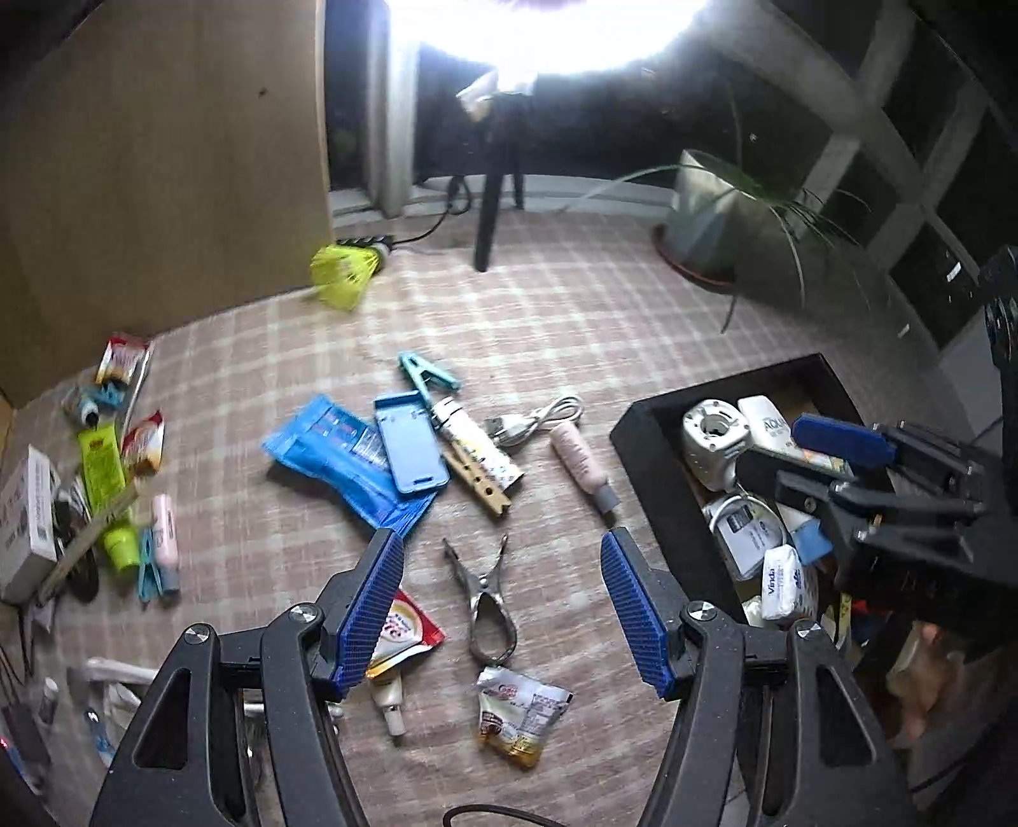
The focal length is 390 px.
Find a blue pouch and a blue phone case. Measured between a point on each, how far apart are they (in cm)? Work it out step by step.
Blue pouch: pixel (338, 453), depth: about 25.5 cm
Blue phone case: pixel (408, 448), depth: about 26.4 cm
Offset across the image: about 5.0 cm
Depth offset = 26.4 - 25.5 = 0.9 cm
Distance = sqrt(offset across the image^2 + depth offset^2) = sqrt(5.0^2 + 0.9^2) = 5.1 cm
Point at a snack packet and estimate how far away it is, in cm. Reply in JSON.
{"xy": [517, 710], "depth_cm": 19.2}
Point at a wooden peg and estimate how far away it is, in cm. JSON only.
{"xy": [476, 480], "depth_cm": 26.2}
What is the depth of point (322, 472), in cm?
23.9
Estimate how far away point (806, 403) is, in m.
0.367
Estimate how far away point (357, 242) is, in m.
0.359
